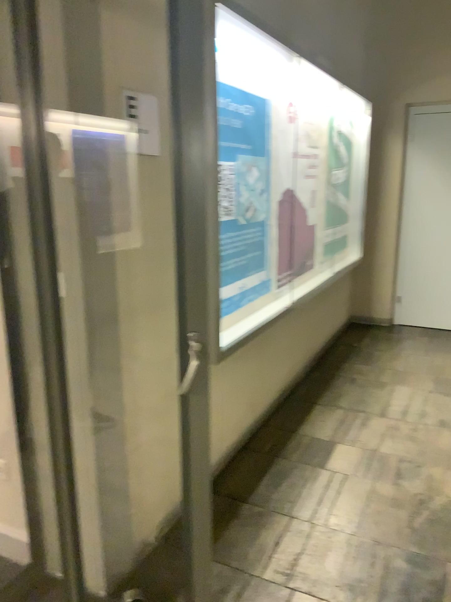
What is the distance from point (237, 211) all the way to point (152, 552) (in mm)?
1511

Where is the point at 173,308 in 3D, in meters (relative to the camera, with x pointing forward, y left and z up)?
(1.58, 0.16, -0.04)

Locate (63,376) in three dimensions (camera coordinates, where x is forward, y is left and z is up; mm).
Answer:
(1367, 440, -223)

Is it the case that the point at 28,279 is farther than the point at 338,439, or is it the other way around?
the point at 338,439

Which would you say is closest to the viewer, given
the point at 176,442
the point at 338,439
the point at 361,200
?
the point at 176,442

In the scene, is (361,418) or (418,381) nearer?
(361,418)

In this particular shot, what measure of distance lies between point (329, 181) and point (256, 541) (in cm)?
260

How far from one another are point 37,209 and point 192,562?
1.20 meters

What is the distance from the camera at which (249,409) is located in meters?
2.92

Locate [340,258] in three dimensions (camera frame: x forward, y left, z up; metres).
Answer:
(4.22, -0.98, 0.30)

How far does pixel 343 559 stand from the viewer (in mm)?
2045

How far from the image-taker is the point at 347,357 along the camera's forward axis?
14.3ft

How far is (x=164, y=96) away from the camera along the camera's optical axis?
1288 millimetres

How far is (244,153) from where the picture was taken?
245cm

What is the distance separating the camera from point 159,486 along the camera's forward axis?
2.09 metres

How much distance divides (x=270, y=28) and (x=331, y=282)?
2.12m

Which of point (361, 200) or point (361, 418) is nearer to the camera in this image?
point (361, 418)

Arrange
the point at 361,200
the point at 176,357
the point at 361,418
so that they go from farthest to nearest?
1. the point at 361,200
2. the point at 361,418
3. the point at 176,357

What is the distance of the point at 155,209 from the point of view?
135cm

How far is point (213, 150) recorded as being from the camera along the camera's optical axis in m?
1.40

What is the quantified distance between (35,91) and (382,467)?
2.43 metres

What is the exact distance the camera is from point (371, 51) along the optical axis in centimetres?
495

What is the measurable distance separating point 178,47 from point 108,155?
328 mm
